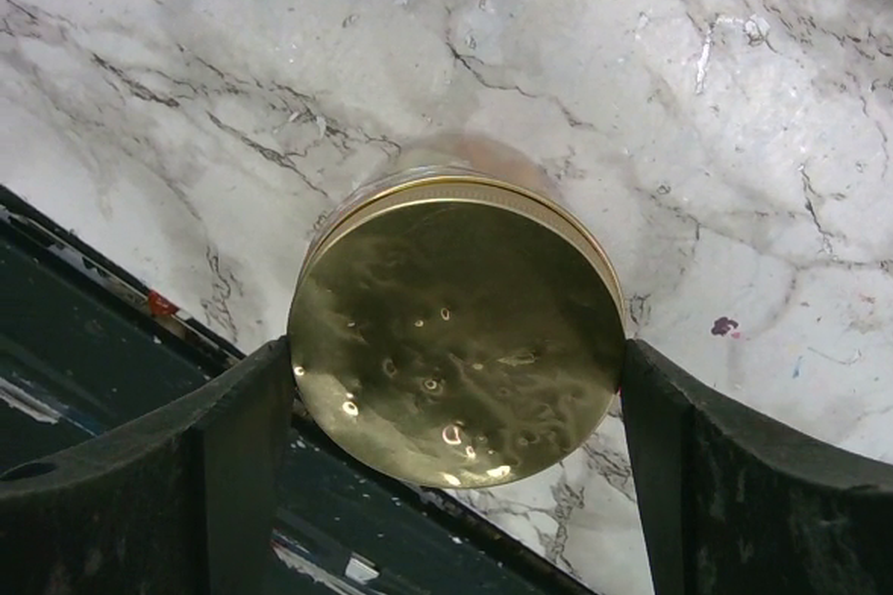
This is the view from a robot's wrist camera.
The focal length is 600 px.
Operator: How far away does the round gold lid located at (x=457, y=325) sit from the point where this was shot?
Robot: 14.0 cm
